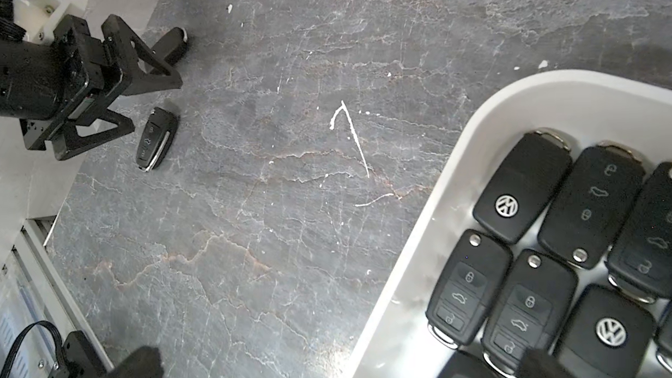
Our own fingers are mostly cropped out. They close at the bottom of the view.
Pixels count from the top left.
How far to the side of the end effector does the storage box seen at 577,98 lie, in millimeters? right 120 millimeters
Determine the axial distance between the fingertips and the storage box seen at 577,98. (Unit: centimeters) 12 centimeters
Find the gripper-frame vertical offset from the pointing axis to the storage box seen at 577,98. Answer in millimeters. up 27 millimeters
